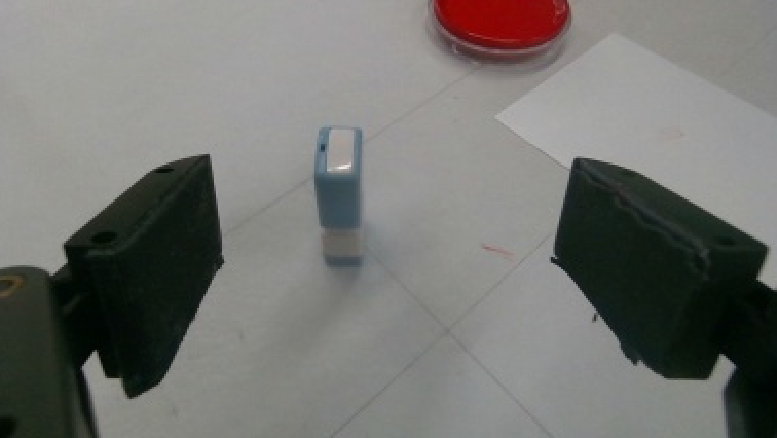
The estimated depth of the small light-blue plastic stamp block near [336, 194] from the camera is fourteen centimetres.
